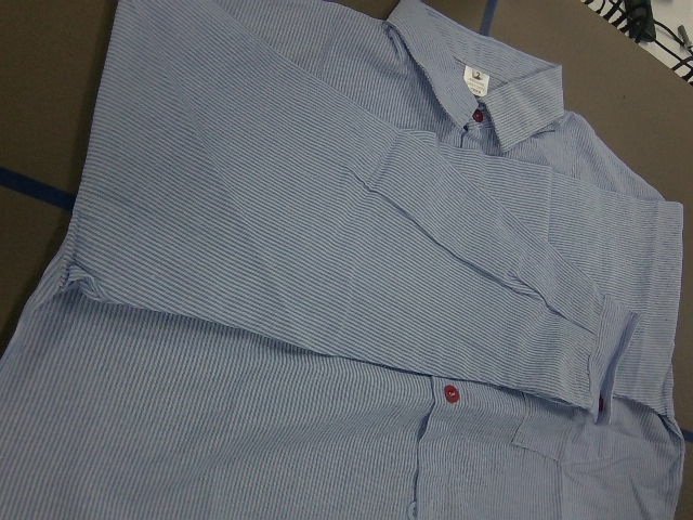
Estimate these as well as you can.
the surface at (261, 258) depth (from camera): 32.4cm
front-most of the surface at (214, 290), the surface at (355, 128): the surface at (214, 290)
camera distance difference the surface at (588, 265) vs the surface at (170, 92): 13.2cm
